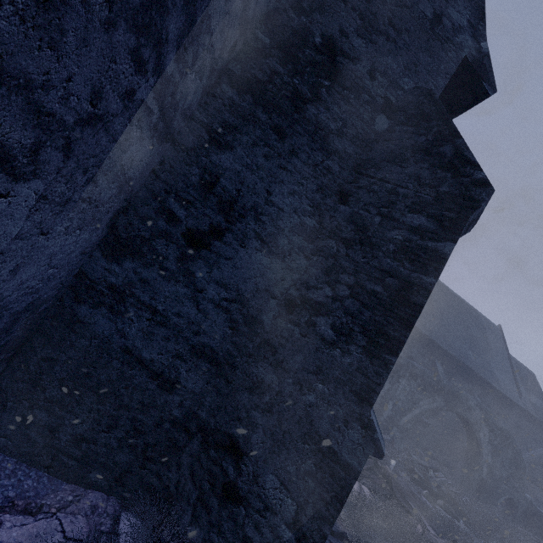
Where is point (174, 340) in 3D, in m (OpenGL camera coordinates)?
(-1.10, -0.78, -3.06)

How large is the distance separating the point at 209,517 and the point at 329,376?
1.84 meters

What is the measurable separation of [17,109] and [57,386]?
2724 millimetres

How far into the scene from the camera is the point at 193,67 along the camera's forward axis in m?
2.46

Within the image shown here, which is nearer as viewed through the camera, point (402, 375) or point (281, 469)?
point (281, 469)

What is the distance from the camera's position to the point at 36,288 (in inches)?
90.3

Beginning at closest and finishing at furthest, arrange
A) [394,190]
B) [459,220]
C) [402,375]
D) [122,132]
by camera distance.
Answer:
1. [122,132]
2. [459,220]
3. [394,190]
4. [402,375]

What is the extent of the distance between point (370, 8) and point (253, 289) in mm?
3970

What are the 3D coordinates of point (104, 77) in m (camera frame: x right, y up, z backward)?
(-0.97, 1.13, -1.59)

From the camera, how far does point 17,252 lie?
5.95 feet

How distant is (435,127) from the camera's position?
3305 millimetres

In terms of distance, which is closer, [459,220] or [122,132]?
[122,132]

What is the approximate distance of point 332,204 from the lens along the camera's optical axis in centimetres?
345

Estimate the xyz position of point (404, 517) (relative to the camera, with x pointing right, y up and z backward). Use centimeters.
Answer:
(299, -555, -611)

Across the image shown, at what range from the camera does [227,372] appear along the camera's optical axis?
313 centimetres

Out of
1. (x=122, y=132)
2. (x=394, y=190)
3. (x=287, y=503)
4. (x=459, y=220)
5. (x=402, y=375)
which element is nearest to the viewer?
(x=122, y=132)

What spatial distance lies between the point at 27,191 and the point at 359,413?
3.07 m

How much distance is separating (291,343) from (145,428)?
1.87 metres

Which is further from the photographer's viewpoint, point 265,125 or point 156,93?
point 265,125

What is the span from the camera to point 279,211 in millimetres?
3311

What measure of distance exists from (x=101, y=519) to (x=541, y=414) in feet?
109

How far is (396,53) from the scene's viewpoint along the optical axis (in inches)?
143

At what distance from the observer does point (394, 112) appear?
3.60 meters
